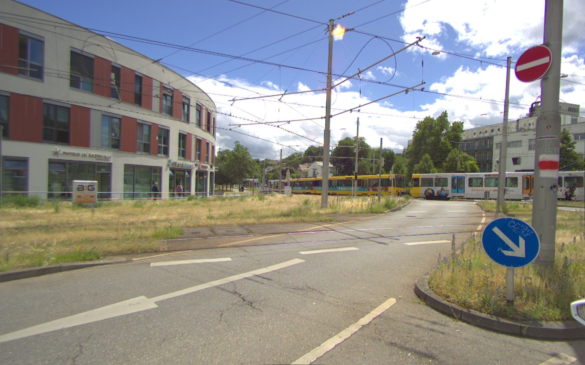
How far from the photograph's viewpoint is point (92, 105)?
909 inches

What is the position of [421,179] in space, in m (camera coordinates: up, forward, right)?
(0.69, 40.29, 17.03)

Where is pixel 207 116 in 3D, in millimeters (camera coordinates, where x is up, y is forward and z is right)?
(8917, 40777, -11790)

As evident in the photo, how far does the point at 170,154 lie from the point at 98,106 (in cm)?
832

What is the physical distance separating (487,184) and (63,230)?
4085cm

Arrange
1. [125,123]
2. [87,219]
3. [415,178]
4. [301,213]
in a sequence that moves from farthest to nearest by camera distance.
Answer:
[415,178] → [125,123] → [301,213] → [87,219]

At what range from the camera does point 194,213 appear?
13.4 m

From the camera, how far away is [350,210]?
52.2ft

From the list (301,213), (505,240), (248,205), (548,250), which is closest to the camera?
(505,240)

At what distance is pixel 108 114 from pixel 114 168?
14.0ft

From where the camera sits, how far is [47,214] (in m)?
11.8

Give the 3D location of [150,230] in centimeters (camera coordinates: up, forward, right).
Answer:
(-126, 859, -413)

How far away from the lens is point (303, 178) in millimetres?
63389

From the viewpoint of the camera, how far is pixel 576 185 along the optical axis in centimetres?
3204

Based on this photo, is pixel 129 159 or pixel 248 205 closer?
pixel 248 205

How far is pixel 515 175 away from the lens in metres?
36.8

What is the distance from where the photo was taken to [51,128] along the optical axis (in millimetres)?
20964

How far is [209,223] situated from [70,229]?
384 centimetres

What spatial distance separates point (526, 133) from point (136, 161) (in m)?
73.7

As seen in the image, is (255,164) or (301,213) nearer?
(301,213)

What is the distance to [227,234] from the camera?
856 cm

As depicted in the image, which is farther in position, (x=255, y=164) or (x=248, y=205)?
(x=255, y=164)

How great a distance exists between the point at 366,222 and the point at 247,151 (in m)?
36.5
